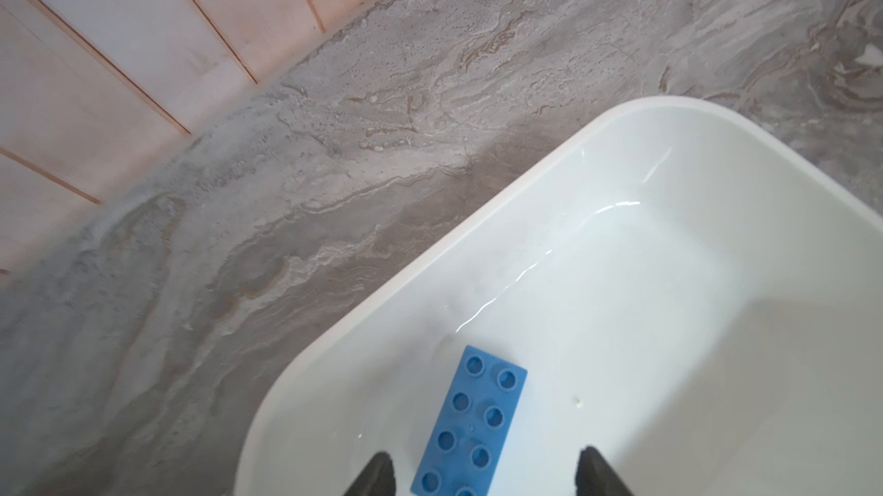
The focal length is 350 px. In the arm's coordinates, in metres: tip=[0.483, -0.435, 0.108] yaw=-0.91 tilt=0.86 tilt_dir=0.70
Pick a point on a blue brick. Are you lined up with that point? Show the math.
Blue brick: pixel (454, 477)
Where the gripper would land, going straight down: (487, 455)
Gap right in the picture ≈ -0.013 m
Gap up in the picture ≈ -0.007 m
Picture right, in the arm's axes = (cos(yaw), sin(yaw)) = (cos(-0.91), sin(-0.91)) = (0.614, -0.790)
Picture up, in the arm's axes = (-sin(yaw), cos(yaw)) = (0.790, 0.614)
Move = gap right × picture right + gap up × picture up = -0.013 × (0.614, -0.790) + (-0.007) × (0.790, 0.614) = (-0.014, 0.006) m
Target = tip + move = (0.483, -0.435) + (-0.014, 0.006) = (0.469, -0.429) m
Distance to move = √((-0.014)² + 0.006²) = 0.015 m
Lined up (within 0.02 m)? 0.015 < 0.02, so yes
